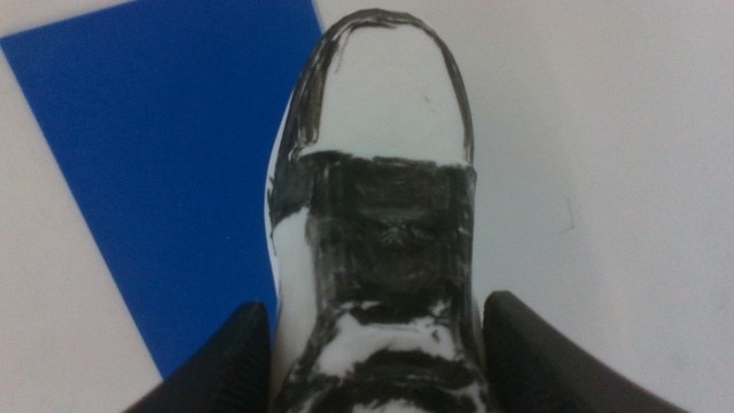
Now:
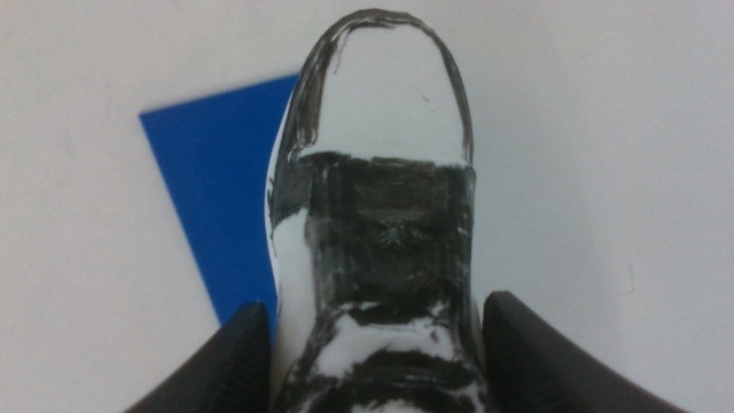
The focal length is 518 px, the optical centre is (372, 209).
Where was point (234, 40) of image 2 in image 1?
out of view
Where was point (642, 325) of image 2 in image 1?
[588, 256]
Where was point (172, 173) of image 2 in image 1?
[45, 103]
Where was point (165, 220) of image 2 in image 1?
[43, 157]
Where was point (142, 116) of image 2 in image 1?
[4, 41]
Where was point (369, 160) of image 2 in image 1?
moved
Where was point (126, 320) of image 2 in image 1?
[9, 273]
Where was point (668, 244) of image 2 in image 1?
[608, 168]
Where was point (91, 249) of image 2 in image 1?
out of view
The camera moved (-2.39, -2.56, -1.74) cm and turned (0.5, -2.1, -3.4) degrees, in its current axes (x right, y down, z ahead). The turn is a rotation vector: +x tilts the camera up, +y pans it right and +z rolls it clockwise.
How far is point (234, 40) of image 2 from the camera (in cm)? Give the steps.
Same point in image 1: out of view, so can't triangulate
Depth by eye ≈ 18.2 cm
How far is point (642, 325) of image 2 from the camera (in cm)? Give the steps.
Same point in image 1: (588, 256)
Lens distortion: small
With the camera's turn undone = (588, 256) rotated by (-0.5, 2.1, 3.4) degrees = (607, 275)
Disparity in y = 275 - 325 = -50 px
Pixels from centre = 275 - 209 = 66 px
Depth = (focal length × move down - pixels from centre × move ahead) / disparity = (518 × (-2.56) - 66 × (-1.74)) / (-50) = (-1326.08 - (-114.84)) / (-50) = -1211.24 / (-50) = 24.2 cm
